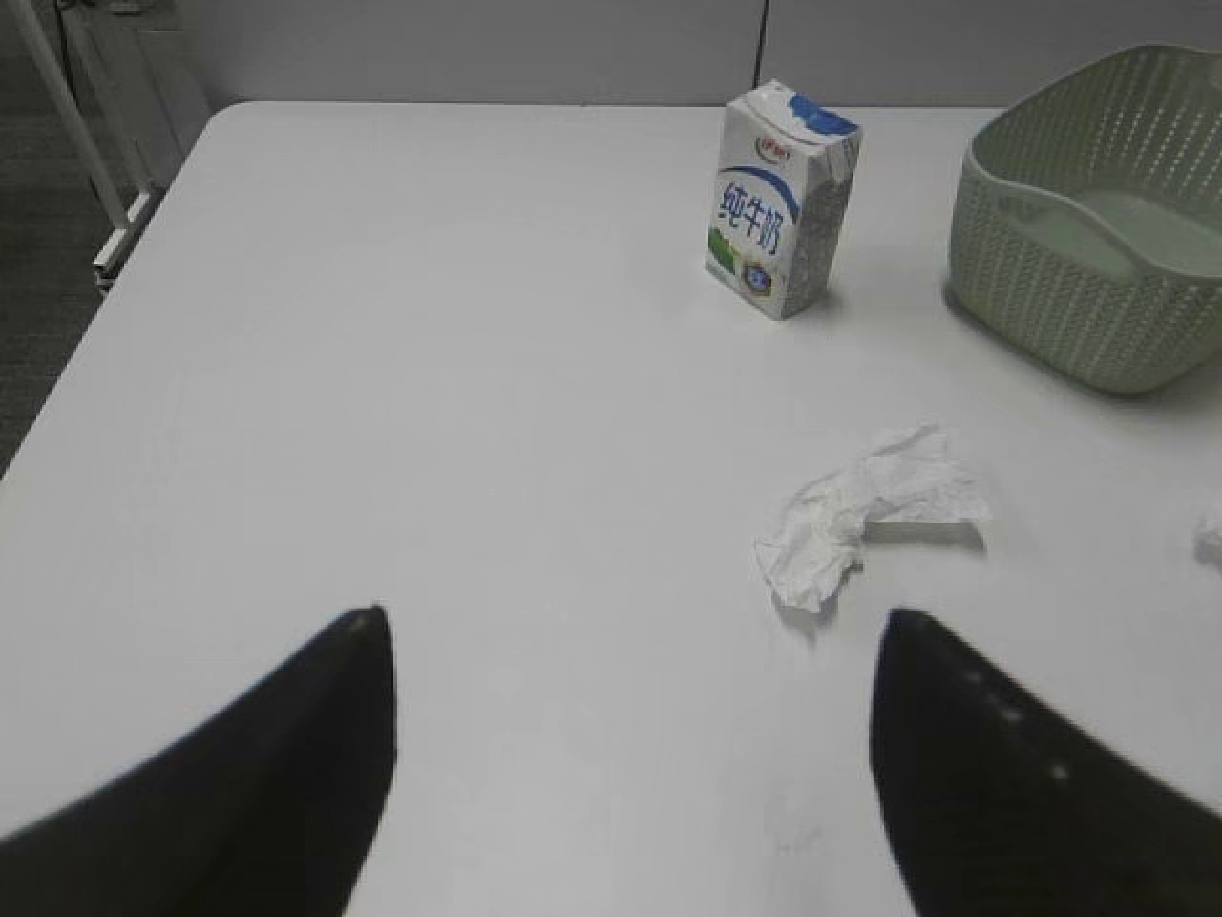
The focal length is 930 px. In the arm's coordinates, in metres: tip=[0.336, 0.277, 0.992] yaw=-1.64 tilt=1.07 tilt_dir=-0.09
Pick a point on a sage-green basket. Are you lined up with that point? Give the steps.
Sage-green basket: at (1100, 306)
Where the gripper would land if lowered vertically: below the image
Offset right in the image ≈ 0.237 m
Offset up in the image ≈ 0.289 m
Image right, in the arm's axes = (cos(yaw), sin(yaw)) = (cos(-1.64), sin(-1.64)) = (-0.069, -0.998)
Image up, in the arm's axes = (-sin(yaw), cos(yaw)) = (0.998, -0.069)
Move = offset right × image right + offset up × image up = 0.237 × (-0.069, -0.998) + 0.289 × (0.998, -0.069) = (0.272, -0.256) m
Goal = tip + move = (0.336, 0.277) + (0.272, -0.256) = (0.608, 0.021) m
Distance to move = √(0.272² + (-0.256)²) = 0.374 m
Lined up (within 0.02 m)? 0.374 ≥ 0.02, so no
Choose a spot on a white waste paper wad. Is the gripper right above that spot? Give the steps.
White waste paper wad: at (909, 478)
Where the gripper would land if lowered vertically: below the image
Offset right in the image ≈ 0.143 m
Offset up in the image ≈ 0.212 m
Image right, in the arm's axes = (cos(yaw), sin(yaw)) = (cos(-1.64), sin(-1.64)) = (-0.069, -0.998)
Image up, in the arm's axes = (-sin(yaw), cos(yaw)) = (0.998, -0.069)
Move = offset right × image right + offset up × image up = 0.143 × (-0.069, -0.998) + 0.212 × (0.998, -0.069) = (0.202, -0.157) m
Goal = tip + move = (0.336, 0.277) + (0.202, -0.157) = (0.538, 0.120) m
Distance to move = √(0.202² + (-0.157)²) = 0.256 m
Lined up (within 0.02 m)? 0.256 ≥ 0.02, so no
